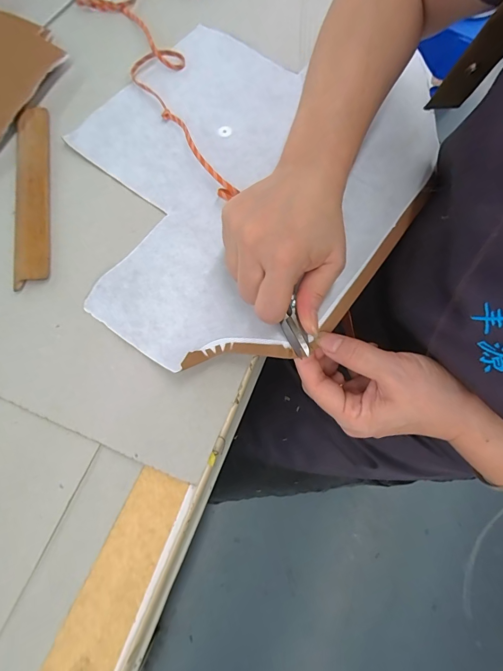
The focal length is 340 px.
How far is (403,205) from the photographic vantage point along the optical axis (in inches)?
11.91

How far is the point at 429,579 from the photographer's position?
912 mm

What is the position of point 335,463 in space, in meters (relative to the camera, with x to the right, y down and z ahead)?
(0.096, 0.146, 0.392)

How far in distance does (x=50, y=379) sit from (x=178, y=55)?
13.49 inches

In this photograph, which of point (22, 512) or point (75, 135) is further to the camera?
point (75, 135)

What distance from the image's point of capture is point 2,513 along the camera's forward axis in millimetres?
236

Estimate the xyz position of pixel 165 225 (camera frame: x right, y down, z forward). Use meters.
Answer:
(-0.075, -0.096, 0.300)

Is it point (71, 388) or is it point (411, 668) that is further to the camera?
point (411, 668)

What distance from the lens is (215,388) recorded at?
0.256 metres

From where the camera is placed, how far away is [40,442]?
24.7 cm

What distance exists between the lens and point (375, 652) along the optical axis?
0.871m

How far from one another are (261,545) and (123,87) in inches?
37.96

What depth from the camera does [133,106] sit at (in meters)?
0.340

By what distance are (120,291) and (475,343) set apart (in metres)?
0.249

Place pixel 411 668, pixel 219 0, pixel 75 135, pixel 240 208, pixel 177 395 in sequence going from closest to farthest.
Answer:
pixel 240 208, pixel 177 395, pixel 75 135, pixel 219 0, pixel 411 668

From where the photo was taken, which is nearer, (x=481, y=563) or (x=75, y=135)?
(x=75, y=135)

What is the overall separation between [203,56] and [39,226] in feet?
0.806

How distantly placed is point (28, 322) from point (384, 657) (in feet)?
3.735

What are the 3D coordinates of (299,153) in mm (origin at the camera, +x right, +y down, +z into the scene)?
(34, -129, 242)

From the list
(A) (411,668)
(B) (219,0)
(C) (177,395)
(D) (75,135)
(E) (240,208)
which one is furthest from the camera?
(A) (411,668)

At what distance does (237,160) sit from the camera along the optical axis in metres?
0.318

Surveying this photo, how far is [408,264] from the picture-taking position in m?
0.268

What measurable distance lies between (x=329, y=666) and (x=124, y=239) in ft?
3.634
